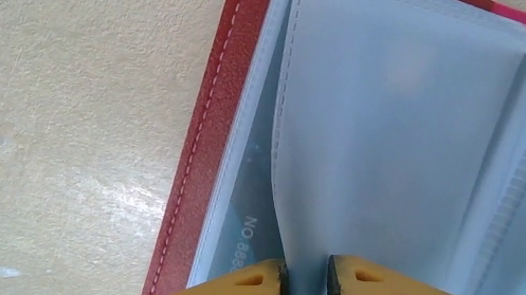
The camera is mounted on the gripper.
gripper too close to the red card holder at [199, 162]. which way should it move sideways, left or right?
right
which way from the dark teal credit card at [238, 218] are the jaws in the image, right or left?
right
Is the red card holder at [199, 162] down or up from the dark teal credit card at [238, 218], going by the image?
up
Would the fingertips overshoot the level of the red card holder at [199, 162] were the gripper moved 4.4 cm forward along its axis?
yes
